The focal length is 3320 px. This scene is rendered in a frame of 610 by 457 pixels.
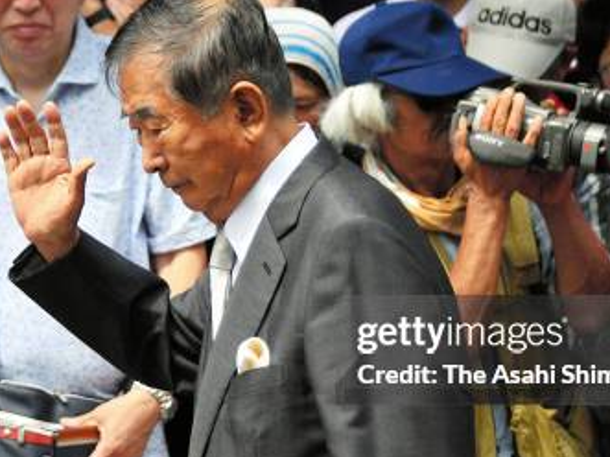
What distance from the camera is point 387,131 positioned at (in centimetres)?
764

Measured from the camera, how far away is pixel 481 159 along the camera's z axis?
705 cm

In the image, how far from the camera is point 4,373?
7813 mm

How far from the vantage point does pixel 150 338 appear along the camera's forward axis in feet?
20.6

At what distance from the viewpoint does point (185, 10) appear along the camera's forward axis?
569 centimetres

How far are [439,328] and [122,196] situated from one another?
8.65ft

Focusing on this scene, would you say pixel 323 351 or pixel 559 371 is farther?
pixel 559 371

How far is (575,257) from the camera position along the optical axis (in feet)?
24.4

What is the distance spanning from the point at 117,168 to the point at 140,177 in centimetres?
7

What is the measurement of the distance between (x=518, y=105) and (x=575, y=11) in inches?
81.8

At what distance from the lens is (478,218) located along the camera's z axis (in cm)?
719

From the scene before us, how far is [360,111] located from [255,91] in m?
2.01

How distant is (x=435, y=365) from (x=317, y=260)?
0.91ft

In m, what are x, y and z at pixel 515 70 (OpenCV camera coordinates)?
(0.54, -0.41, 8.58)

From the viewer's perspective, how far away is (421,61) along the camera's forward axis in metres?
7.72

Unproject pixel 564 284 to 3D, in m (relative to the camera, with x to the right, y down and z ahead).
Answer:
(0.59, 0.13, 7.51)

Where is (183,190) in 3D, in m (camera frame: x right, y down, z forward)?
(-0.21, -0.07, 5.74)

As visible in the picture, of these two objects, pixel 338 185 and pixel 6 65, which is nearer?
pixel 338 185

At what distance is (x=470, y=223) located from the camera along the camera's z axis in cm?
720

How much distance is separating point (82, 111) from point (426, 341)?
2810 mm

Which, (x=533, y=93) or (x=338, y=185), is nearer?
(x=338, y=185)
